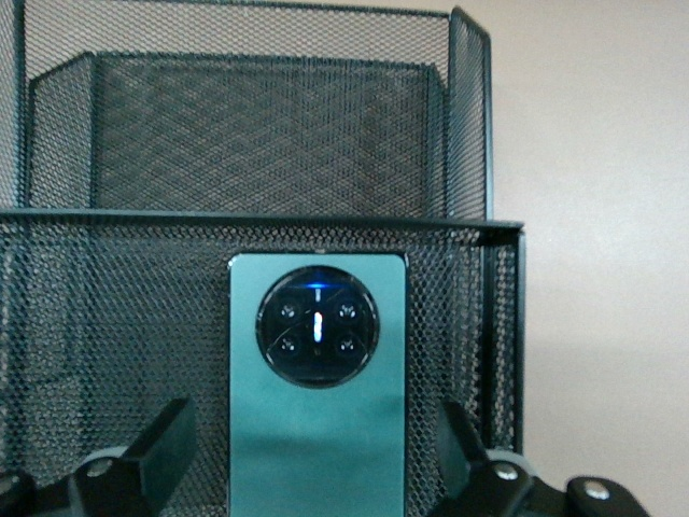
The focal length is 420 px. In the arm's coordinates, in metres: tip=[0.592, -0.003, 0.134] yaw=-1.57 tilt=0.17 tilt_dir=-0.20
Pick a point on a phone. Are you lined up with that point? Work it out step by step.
Phone: at (319, 432)
Going straight down, the gripper lands at: (319, 411)
Offset right in the image ~ 0.000 m
Offset up in the image ~ -0.007 m
Image right, in the arm's axes = (cos(yaw), sin(yaw)) = (cos(-1.57), sin(-1.57)) = (0.001, -1.000)
Image up, in the arm's axes = (-sin(yaw), cos(yaw)) = (1.000, 0.001)
Move = offset right * image right + offset up * image up = 0.000 * (0.001, -1.000) + (-0.007) * (1.000, 0.001) = (-0.007, 0.000) m
New position = tip + move = (0.592, -0.003) + (-0.007, 0.000) = (0.585, -0.003) m
Length of the move = sqrt((-0.007)**2 + 0.000**2) = 0.007 m
Lined up (within 0.02 m)? 0.007 < 0.02, so yes
